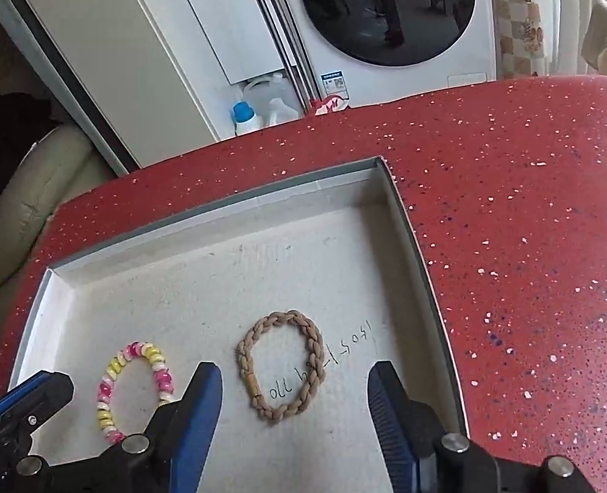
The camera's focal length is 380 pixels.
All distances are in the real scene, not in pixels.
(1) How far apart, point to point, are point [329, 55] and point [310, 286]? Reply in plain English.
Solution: The Euclidean distance from point [329, 55] to point [310, 286] measures 99.7 centimeters.
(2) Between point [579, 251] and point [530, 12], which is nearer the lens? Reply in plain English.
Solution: In the comparison between point [530, 12] and point [579, 251], the closer to the camera is point [579, 251].
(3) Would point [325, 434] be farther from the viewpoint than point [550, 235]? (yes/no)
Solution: no
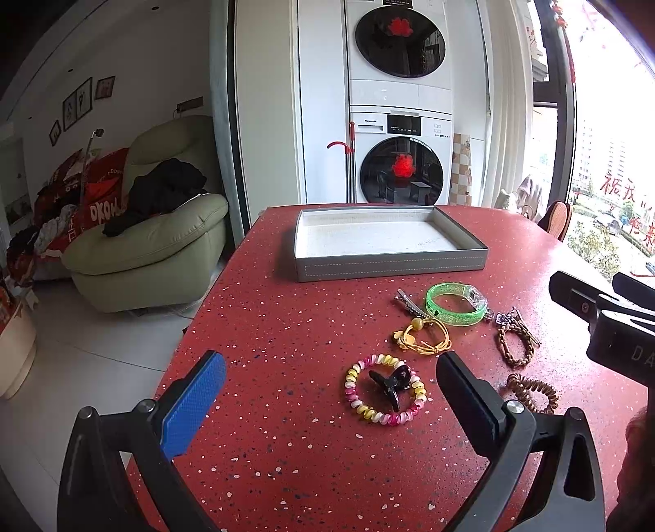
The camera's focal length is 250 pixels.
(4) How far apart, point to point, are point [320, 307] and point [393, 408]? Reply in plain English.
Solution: The Euclidean distance from point [320, 307] to point [393, 408] measures 15.0 centimeters.
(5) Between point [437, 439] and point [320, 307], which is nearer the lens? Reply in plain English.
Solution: In the comparison between point [320, 307] and point [437, 439], the closer to the camera is point [437, 439].
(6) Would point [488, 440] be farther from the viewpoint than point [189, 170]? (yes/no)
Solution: no
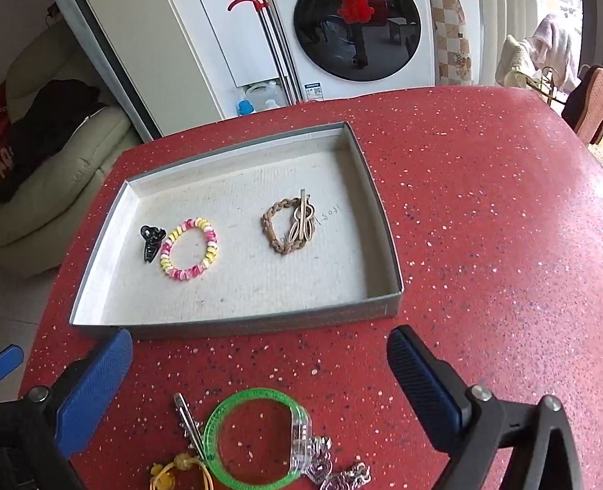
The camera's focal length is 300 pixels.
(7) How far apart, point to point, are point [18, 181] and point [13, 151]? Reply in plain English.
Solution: The Euclidean distance from point [18, 181] to point [13, 151] measures 16.3 centimeters.
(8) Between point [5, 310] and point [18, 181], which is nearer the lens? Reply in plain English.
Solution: In the comparison between point [18, 181] and point [5, 310], the closer to the camera is point [18, 181].
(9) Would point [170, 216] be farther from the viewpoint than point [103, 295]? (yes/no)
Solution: yes
